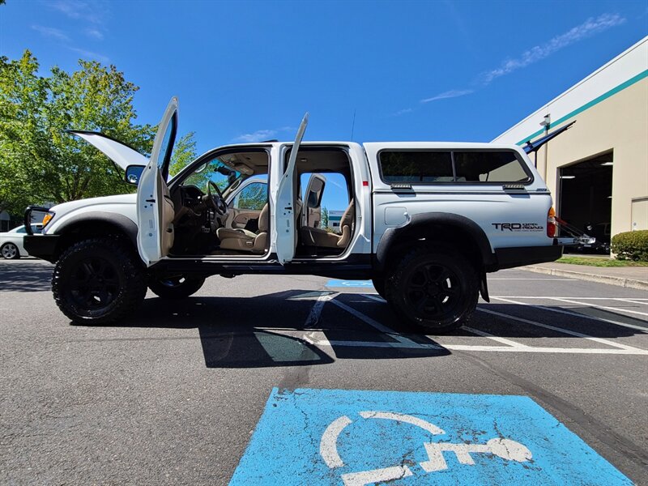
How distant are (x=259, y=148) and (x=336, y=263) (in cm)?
169

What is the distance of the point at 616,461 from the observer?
6.63 ft

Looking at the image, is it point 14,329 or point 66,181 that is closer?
point 14,329

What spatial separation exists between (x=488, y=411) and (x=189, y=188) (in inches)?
163

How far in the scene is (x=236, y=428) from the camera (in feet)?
7.47

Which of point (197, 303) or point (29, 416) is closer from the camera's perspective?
point (29, 416)

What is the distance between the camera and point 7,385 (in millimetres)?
2791

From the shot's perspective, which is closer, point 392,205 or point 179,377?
point 179,377

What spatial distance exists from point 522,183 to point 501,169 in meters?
0.30

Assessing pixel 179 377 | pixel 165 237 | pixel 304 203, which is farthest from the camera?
pixel 304 203

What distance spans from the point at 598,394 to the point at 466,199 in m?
2.15

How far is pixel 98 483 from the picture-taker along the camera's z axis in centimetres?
178

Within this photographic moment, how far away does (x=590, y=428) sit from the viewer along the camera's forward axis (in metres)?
2.37

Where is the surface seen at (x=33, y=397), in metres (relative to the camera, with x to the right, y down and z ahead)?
(-2.03, 1.08, 2.62)

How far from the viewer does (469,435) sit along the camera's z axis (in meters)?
2.22

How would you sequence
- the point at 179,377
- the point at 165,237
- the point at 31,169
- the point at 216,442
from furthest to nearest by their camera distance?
the point at 31,169 > the point at 165,237 > the point at 179,377 > the point at 216,442

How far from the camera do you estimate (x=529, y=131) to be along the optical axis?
22.9m

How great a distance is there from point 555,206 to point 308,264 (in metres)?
21.5

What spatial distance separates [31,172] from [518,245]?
2249cm

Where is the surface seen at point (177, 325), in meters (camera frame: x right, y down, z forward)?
(-1.78, 1.00, 4.59)

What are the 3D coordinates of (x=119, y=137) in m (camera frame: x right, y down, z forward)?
(-11.66, -6.03, 21.45)

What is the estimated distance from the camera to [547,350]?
3881 millimetres

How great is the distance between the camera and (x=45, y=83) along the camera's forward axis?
2003 cm
